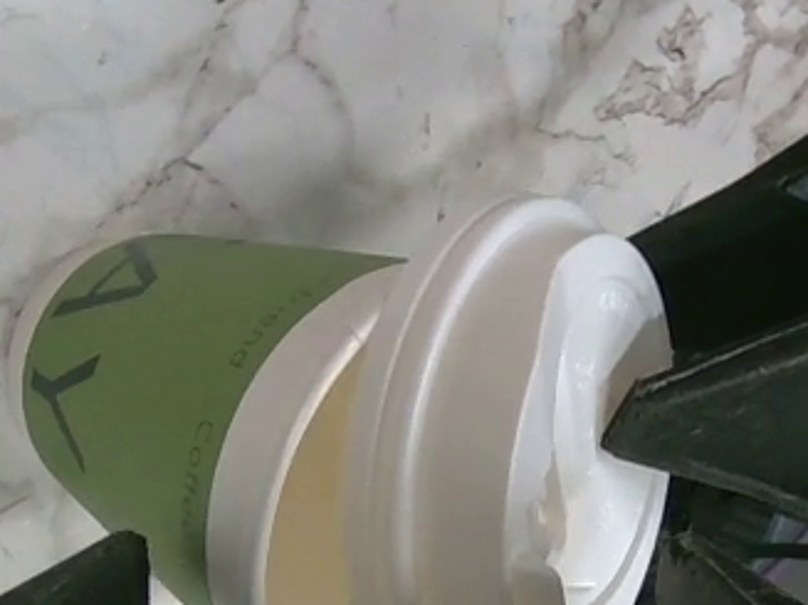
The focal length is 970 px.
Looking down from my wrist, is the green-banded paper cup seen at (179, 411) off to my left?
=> Yes.
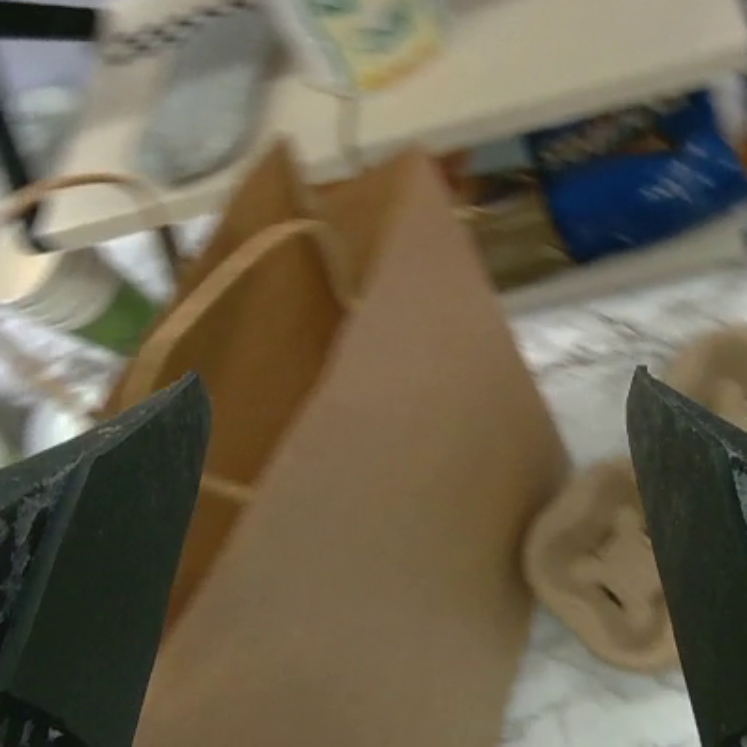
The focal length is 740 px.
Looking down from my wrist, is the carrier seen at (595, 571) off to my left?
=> No.
